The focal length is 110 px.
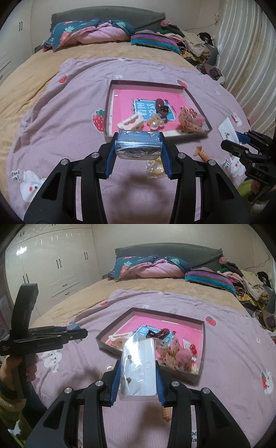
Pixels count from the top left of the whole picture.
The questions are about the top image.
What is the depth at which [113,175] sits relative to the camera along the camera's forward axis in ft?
0.588

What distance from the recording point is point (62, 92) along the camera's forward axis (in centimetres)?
31.0

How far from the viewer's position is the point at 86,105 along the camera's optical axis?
0.291 metres

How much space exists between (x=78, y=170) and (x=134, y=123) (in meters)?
0.194

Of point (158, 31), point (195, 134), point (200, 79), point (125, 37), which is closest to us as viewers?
point (195, 134)

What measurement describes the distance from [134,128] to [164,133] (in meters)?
0.086

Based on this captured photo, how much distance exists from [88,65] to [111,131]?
15.11 inches

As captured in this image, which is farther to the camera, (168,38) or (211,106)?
(168,38)

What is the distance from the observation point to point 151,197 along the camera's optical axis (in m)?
0.158

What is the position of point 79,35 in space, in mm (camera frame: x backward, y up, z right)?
(-769, 777, -603)

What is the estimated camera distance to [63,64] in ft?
1.501

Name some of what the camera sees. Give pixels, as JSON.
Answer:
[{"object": "bed", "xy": [43, 82]}]

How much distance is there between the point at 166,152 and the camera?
3.32 inches

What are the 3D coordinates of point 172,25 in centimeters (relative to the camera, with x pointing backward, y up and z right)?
(-144.6, 158.4, 65.6)

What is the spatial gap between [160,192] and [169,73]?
0.553 meters

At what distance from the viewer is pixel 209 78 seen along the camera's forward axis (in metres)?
0.679

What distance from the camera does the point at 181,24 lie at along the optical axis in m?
1.534

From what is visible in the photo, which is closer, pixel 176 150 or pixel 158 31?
pixel 176 150
